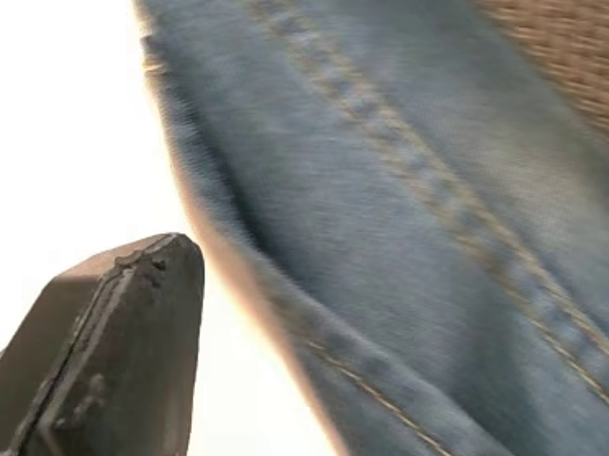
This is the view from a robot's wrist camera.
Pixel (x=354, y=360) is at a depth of 5.4 in.
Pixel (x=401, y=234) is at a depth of 5.7 in.
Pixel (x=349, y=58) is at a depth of 6.2 in.
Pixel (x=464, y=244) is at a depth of 5.6 in.
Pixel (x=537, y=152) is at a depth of 5.7 in.
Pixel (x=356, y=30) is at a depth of 6.2 in.
